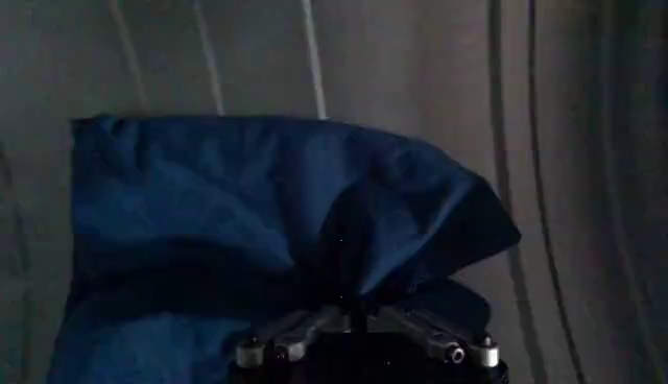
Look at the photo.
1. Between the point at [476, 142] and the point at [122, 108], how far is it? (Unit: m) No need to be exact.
approximately 0.18 m
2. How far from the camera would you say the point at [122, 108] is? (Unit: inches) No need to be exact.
approximately 7 in
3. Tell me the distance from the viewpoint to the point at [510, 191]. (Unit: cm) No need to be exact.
approximately 18 cm
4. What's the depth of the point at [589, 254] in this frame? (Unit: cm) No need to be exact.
approximately 18 cm
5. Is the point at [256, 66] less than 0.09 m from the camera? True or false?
false
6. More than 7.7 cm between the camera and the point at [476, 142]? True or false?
true
